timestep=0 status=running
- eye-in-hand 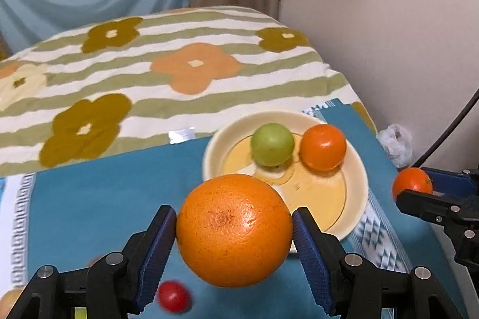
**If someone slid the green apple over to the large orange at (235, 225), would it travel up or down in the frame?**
Down

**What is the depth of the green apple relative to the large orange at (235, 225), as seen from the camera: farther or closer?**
Farther

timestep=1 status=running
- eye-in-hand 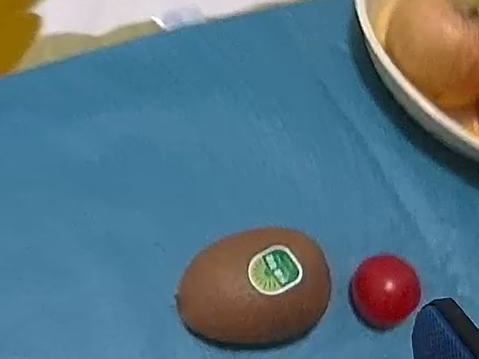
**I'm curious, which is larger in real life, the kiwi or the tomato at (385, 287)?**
The kiwi

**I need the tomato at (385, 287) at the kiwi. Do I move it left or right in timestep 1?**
Left

